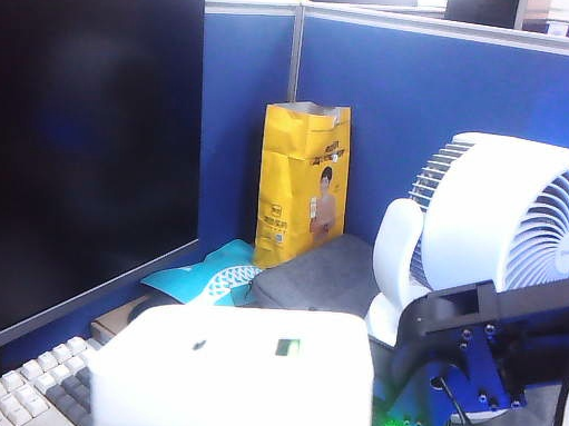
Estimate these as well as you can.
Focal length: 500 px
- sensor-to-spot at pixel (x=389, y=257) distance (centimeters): 56.3
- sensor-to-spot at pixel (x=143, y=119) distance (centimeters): 50.9
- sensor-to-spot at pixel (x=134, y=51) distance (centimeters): 47.6
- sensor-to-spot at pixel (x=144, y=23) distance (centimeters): 47.5
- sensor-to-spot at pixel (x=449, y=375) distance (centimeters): 29.5
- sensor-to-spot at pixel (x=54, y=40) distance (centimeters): 40.9
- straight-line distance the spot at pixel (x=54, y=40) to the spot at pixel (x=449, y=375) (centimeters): 38.0
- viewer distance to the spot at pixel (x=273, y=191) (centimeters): 82.3
